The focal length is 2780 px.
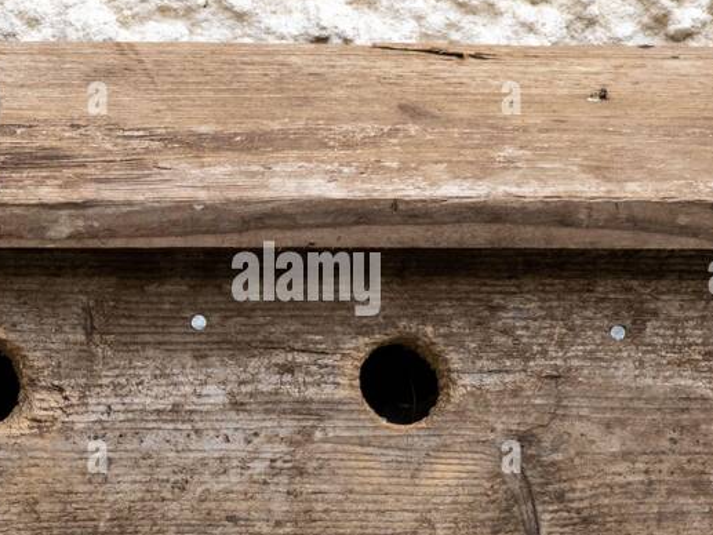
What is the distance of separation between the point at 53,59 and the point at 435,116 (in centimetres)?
35

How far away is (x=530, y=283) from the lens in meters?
2.38

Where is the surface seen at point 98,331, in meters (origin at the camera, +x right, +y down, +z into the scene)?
(-0.21, 0.05, 2.31)

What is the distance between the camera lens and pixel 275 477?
2.32 metres

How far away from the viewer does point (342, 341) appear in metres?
2.35

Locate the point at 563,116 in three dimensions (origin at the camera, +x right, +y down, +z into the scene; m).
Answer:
(0.18, -0.13, 2.48)

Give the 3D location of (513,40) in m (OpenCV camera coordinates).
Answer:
(0.16, -0.23, 2.80)

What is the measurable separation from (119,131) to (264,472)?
0.32 m

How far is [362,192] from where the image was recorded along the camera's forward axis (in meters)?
2.30

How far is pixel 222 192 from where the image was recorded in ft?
7.49

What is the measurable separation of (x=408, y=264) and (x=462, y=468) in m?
0.18

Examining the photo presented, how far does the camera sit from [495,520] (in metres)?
2.35

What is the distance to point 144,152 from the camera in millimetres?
2350

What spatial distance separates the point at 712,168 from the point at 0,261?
0.61 meters

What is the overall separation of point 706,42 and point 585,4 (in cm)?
13

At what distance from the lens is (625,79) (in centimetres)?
256

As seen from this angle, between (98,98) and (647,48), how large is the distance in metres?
0.52

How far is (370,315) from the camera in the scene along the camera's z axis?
7.74 ft
